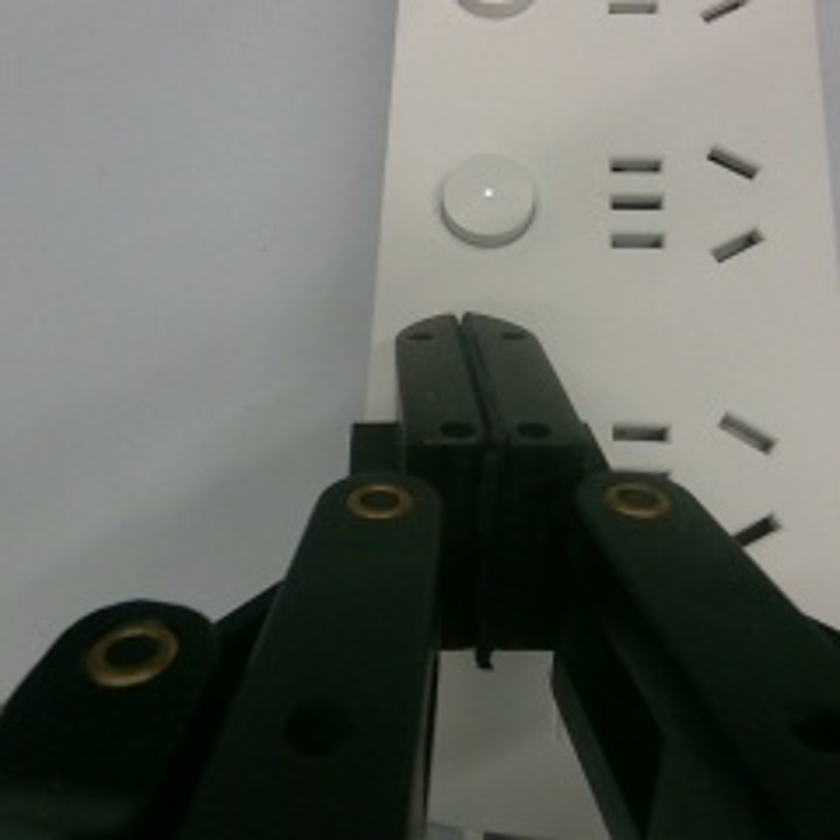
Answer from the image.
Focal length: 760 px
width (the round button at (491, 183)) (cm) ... 1.4
